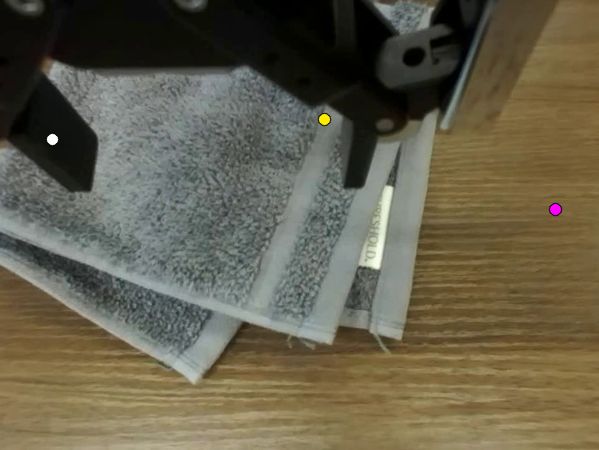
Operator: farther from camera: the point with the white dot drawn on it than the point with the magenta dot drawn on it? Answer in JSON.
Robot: {"answer": false}
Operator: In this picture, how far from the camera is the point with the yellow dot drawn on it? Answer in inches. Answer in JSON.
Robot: {"answer_in": 10.2}
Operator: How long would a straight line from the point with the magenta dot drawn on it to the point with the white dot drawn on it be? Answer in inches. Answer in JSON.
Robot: {"answer_in": 9.3}
